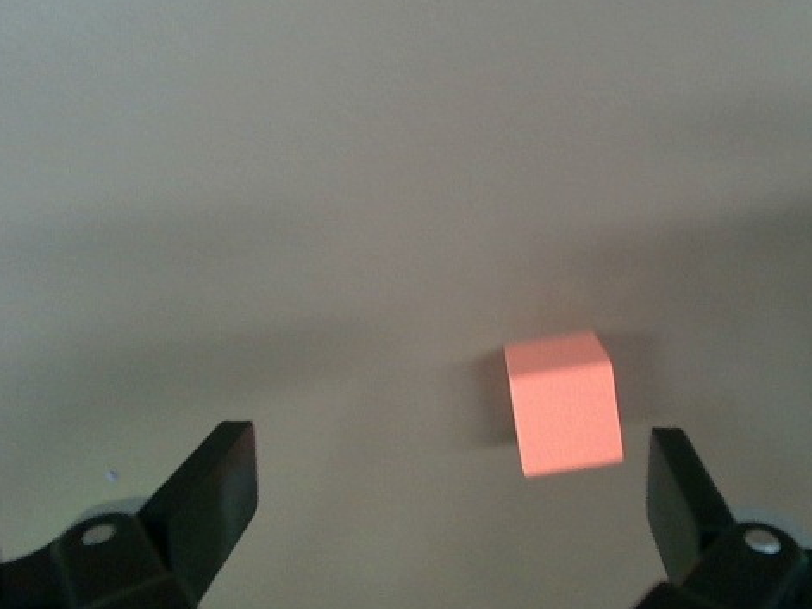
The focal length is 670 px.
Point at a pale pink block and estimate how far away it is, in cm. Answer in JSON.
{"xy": [561, 376], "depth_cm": 38.0}
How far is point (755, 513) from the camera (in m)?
0.487
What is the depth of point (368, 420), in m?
0.445
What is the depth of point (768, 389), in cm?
46.2
